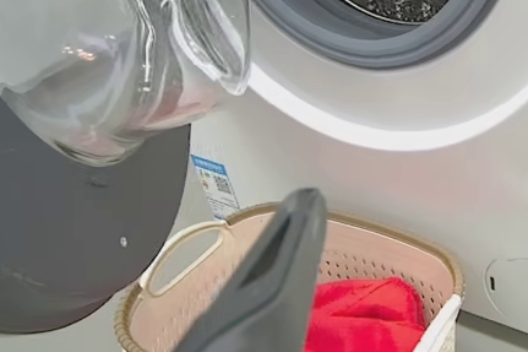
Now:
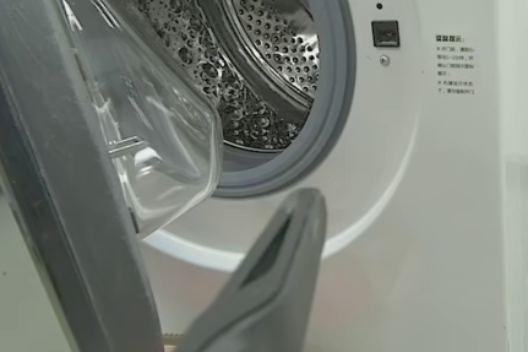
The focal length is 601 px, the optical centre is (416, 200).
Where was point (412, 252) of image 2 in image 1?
out of view
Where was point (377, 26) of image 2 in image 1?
out of view
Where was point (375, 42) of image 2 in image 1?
out of view
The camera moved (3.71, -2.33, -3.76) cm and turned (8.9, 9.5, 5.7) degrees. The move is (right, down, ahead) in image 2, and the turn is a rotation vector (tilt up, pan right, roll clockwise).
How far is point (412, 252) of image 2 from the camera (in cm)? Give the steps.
In image 1: out of view, so can't triangulate
Depth ≈ 52.6 cm
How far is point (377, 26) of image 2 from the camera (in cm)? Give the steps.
In image 1: out of view, so can't triangulate
Depth ≈ 46.3 cm
